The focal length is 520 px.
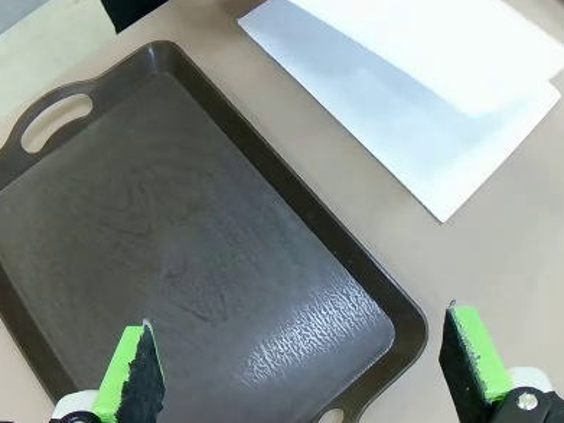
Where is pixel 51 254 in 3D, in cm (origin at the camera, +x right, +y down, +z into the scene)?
(-21.5, 4.4, 45.4)

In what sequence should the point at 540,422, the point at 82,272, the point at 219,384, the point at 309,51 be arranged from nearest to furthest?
1. the point at 540,422
2. the point at 219,384
3. the point at 82,272
4. the point at 309,51

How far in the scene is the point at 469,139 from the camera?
491 millimetres

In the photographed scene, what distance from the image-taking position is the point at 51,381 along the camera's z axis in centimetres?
40.5

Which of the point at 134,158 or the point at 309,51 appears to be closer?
the point at 134,158

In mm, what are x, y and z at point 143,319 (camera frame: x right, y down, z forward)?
(-119, 96, 437)

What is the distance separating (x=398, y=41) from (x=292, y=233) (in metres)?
0.202

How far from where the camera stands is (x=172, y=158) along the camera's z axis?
0.483 m

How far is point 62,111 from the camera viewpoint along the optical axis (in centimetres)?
49.1

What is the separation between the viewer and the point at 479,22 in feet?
1.601

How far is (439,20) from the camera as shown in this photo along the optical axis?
476mm

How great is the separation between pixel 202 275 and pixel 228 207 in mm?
66

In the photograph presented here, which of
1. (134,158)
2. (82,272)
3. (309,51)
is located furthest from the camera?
(309,51)

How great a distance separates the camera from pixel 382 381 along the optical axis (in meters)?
0.405

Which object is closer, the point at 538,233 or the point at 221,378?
the point at 221,378

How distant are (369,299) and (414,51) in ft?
0.747

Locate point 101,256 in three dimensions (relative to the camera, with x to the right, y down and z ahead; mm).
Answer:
(-163, 43, 455)

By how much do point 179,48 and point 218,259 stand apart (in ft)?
0.694

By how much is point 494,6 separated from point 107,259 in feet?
1.558

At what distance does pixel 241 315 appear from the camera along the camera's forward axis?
440 mm

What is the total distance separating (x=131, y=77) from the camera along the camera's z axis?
499 mm

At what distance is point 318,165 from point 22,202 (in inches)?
11.47

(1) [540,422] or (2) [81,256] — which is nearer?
(1) [540,422]
